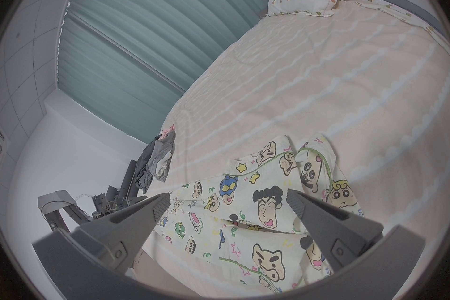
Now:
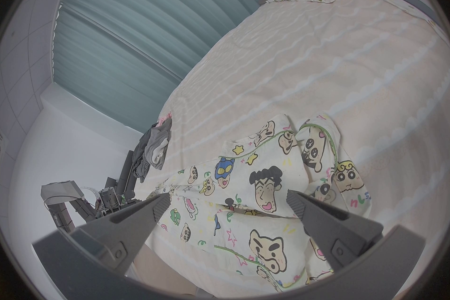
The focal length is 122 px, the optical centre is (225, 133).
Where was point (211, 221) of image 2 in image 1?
[216, 235]
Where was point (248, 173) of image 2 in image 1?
[251, 191]
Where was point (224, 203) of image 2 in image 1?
[228, 218]
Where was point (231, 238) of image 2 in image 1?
[235, 251]
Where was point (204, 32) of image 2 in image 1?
[206, 45]
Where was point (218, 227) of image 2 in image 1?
[223, 240]
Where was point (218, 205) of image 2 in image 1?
[222, 220]
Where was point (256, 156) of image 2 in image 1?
[258, 175]
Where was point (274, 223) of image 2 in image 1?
[275, 237]
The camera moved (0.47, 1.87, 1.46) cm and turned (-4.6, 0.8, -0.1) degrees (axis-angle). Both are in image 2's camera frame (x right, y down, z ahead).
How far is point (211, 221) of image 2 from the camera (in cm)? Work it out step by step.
Same point in image 1: (216, 235)
Lens distortion: too large to triangulate
Depth by eye ≈ 19.9 cm
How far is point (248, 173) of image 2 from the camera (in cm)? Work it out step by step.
Same point in image 1: (251, 191)
Lens distortion: small
With the camera's turn undone = (251, 191) rotated by (4.6, -0.8, 0.1) degrees = (248, 179)
Disparity in y = 179 - 173 = 6 px, too small to triangulate
Depth by eye ≈ 17.1 cm
